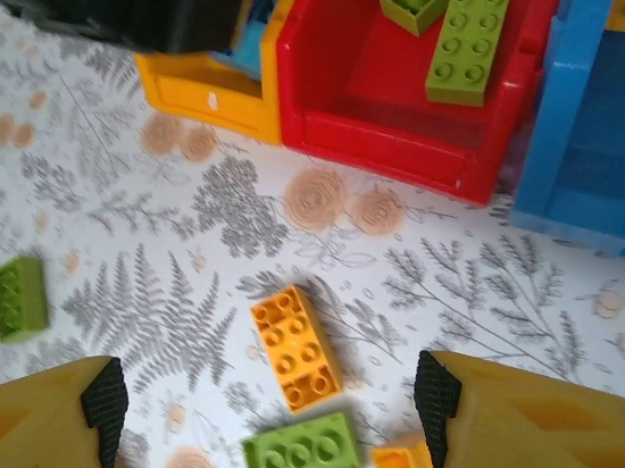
Which direction along each gripper axis, and how far, to get the fingertips on the green brick at [301, 450]?
A) right by 2 cm, then down by 15 cm, then forward by 9 cm
B) right by 2 cm, then up by 15 cm, then forward by 9 cm
A)
how should the end effector move to reach the yellow bin at [206, 92], relative to itself
A) left by 4 cm, then up by 2 cm, then forward by 23 cm
B) right by 4 cm, then up by 2 cm, then forward by 23 cm
A)
Can you tell me the distance from the gripper's fingers to the blue bin at [580, 160]?
A) 95 cm
B) 200 cm
C) 22 cm
D) 45 cm
C)
Does the orange brick at [296, 348] appear on the left or right relative to the tool tip?
A) left
B) right
B)
How far forward along the approach axis does the red bin at [375, 150] sit relative to the gripper's fingertips?
A) 10 cm
B) 16 cm
B)
how much further forward from the gripper tips to the orange brick at [296, 348]
A) 6 cm
B) 26 cm
C) 12 cm
D) 3 cm
C)
